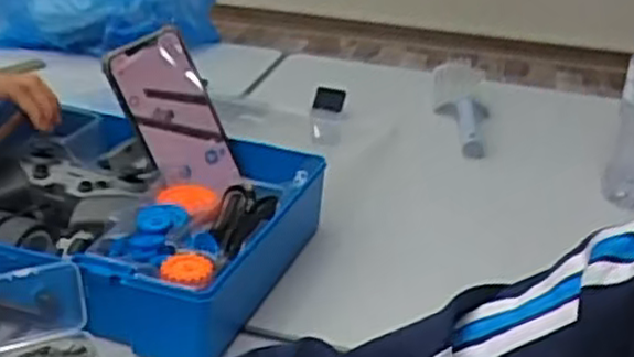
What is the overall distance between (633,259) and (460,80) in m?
0.83

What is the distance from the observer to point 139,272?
1.861ft

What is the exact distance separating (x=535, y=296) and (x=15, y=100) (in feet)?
1.85

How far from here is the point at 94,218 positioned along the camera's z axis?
0.65 m

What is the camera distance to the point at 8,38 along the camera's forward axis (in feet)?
4.01

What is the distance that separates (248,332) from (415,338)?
28.2 centimetres

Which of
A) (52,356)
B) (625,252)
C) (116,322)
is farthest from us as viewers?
(116,322)

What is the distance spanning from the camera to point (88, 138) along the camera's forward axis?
0.79 meters

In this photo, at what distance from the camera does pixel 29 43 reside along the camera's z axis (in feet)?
3.98

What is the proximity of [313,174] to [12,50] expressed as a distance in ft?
2.32

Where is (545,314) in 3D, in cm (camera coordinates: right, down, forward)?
(8.7, 5.2, 31.6)

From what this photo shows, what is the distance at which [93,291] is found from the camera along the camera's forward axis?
585 millimetres

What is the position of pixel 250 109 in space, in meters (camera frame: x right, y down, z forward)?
(-0.082, -0.083, 1.015)

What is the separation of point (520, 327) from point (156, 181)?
0.44m

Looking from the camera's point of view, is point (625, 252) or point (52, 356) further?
point (52, 356)

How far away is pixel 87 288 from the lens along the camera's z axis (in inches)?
22.97

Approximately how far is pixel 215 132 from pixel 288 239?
156 mm

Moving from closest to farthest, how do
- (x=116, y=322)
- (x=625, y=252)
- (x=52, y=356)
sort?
1. (x=625, y=252)
2. (x=52, y=356)
3. (x=116, y=322)

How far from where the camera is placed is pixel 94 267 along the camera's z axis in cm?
56.9

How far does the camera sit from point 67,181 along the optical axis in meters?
0.68

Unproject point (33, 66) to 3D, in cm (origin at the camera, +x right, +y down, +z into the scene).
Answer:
(-40.9, -16.1, 117.9)
